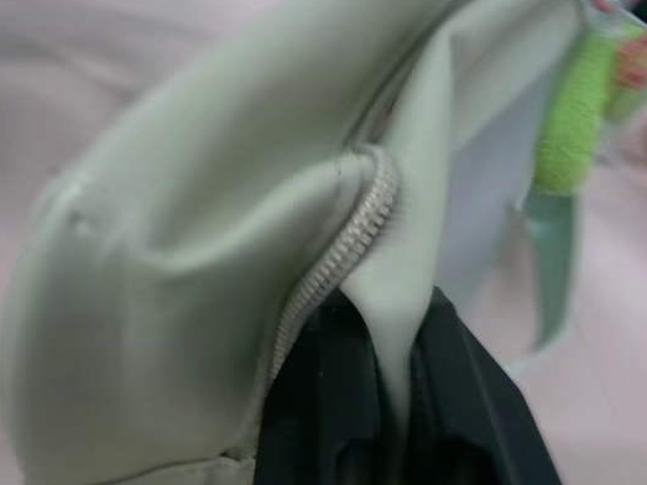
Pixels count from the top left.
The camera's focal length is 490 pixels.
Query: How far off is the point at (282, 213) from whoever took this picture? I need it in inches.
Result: 2.8 inches
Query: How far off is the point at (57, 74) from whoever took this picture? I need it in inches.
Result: 9.6 inches
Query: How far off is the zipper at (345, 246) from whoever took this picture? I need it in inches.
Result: 2.8 inches
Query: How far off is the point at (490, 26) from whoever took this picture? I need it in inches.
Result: 3.9 inches
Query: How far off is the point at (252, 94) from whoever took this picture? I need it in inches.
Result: 2.8 inches
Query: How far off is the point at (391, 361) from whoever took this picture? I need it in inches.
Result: 2.6 inches
